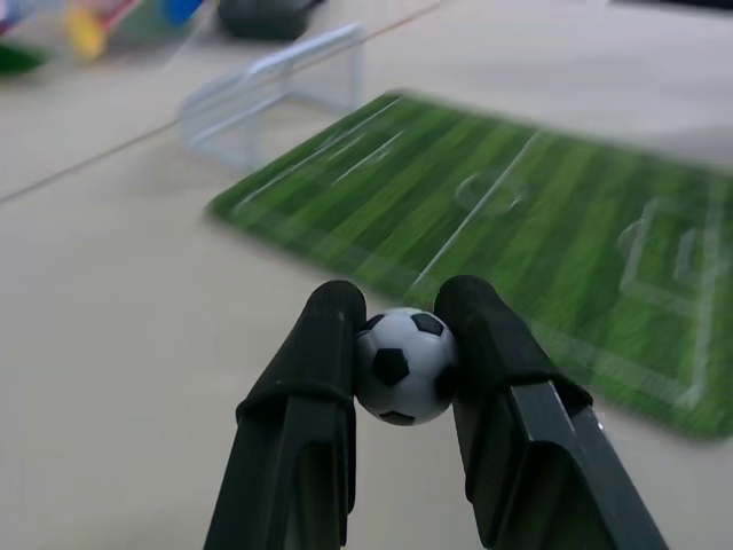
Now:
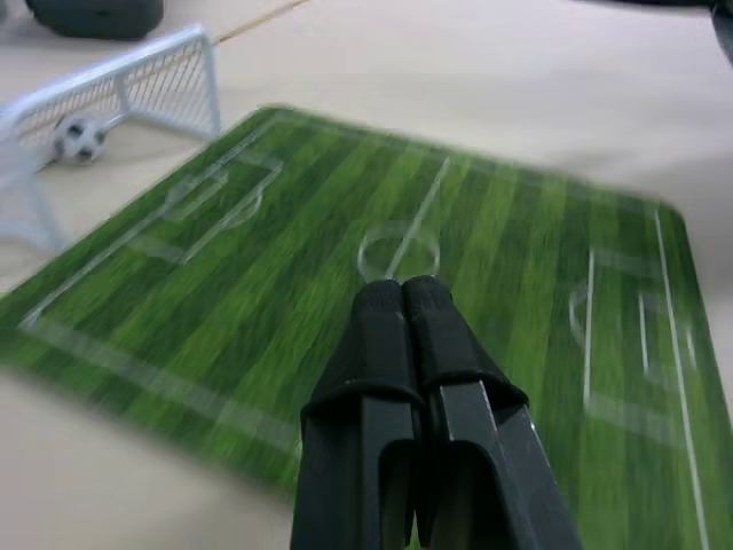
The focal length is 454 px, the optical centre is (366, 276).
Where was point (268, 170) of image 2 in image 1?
[393, 133]
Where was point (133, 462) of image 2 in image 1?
[313, 278]
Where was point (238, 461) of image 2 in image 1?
[378, 284]
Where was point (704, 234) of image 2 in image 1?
out of view
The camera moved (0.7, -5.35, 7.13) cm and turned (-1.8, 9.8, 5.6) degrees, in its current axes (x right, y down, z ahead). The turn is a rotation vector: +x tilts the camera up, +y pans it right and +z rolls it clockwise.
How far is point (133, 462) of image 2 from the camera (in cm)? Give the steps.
Same point in image 1: (313, 278)
Lens distortion: small
Without the rotation = (313, 278) rotated by (1.8, -9.8, -5.6) degrees = (232, 273)
Parallax in y = 273 - 462 = -189 px
Pixels from centre = 273 - 276 = -3 px
Depth = (focal length × move down - pixels from centre × move ahead) / parallax = (454 × (-5.35) - (-3) × 7.13) / (-189) = (-2428.9 - (-21.39)) / (-189) = -2407.51 / (-189) = 12.7 cm
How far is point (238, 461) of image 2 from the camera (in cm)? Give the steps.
Same point in image 1: (378, 284)
Lens distortion: small
Without the rotation = (378, 284) rotated by (1.8, -9.8, -5.6) degrees = (300, 272)
Parallax in y = 272 - 461 = -189 px
Pixels from centre = 272 - 276 = -4 px
Depth = (focal length × move down - pixels from centre × move ahead) / parallax = (454 × (-5.35) - (-4) × 7.13) / (-189) = (-2428.9 - (-28.52)) / (-189) = -2400.38 / (-189) = 12.7 cm
